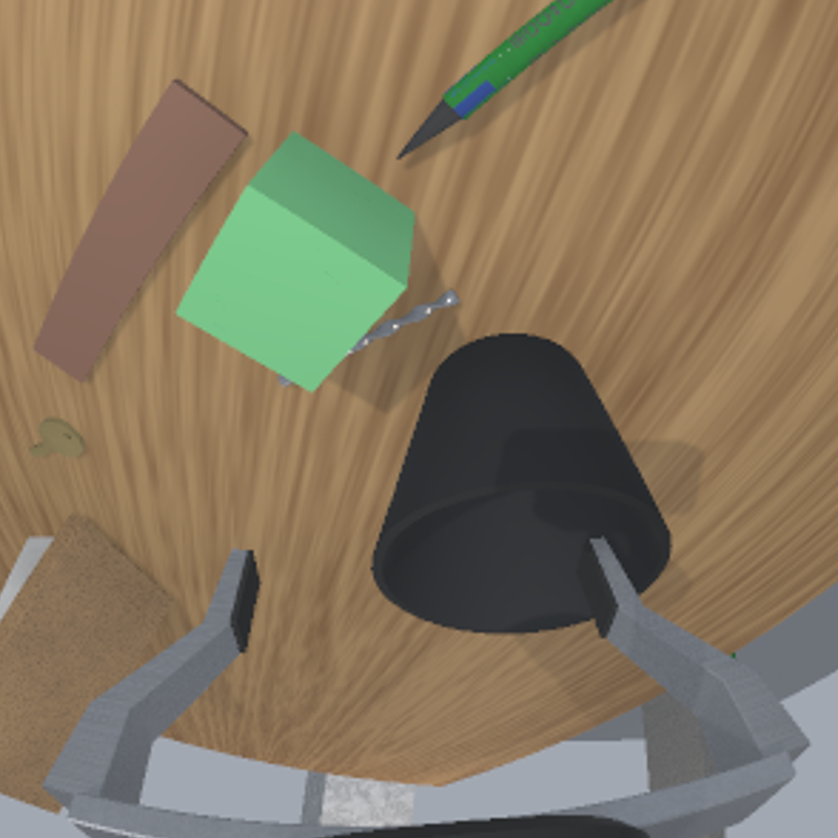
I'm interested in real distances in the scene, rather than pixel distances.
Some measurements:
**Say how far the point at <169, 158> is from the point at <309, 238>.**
0.067 metres

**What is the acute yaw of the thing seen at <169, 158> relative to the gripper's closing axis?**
47°

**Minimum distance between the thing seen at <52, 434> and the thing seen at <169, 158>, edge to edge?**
0.039 metres

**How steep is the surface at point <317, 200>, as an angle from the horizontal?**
90°

